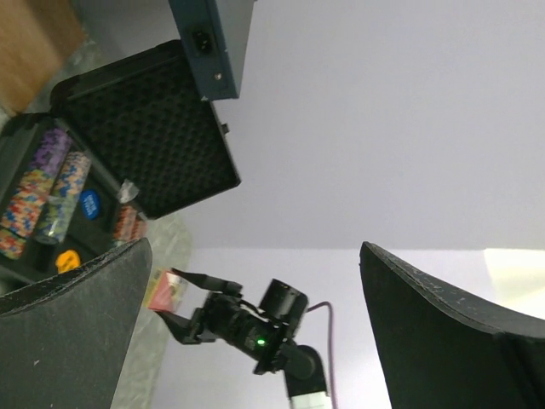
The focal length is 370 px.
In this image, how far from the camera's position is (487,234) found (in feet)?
3.283

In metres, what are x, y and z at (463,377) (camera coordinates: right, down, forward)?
(0.037, 0.033, 0.071)

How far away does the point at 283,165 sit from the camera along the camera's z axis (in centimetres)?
86.9

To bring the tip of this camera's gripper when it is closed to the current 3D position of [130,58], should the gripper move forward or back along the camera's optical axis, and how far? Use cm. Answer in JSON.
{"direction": "forward", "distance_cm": 35.4}

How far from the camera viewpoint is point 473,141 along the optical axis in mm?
769

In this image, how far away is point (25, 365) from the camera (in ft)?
0.241

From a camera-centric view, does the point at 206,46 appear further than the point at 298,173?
No

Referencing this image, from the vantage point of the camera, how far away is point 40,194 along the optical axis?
0.444 meters

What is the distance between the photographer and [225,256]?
3.753 feet

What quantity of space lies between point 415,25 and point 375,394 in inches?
30.21

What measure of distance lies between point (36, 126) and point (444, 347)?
20.84 inches

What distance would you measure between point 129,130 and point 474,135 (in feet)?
2.184

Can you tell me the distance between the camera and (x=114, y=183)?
2.075 feet

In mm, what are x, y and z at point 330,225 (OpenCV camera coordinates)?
(163, 58, 1031)

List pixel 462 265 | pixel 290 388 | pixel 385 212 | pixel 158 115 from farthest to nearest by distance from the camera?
pixel 462 265
pixel 385 212
pixel 158 115
pixel 290 388

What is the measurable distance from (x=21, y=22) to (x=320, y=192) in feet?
2.201

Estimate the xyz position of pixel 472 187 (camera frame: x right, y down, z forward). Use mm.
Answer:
(471, -41, 867)

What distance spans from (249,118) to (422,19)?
1.188 feet

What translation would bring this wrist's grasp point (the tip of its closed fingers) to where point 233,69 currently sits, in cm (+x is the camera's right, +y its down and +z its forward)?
(-3.3, -15.9, 23.5)

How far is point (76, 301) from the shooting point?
0.092m

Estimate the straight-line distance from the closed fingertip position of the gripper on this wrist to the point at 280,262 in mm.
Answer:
971

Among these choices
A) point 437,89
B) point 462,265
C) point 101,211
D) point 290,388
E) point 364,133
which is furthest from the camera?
point 462,265

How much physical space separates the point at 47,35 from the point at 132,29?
0.157m

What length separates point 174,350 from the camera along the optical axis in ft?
3.149

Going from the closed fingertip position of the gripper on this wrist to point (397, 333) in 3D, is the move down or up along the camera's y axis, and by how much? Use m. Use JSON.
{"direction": "down", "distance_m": 0.019}

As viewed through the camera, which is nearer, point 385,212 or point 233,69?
point 233,69

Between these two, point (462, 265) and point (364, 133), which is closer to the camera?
point (364, 133)
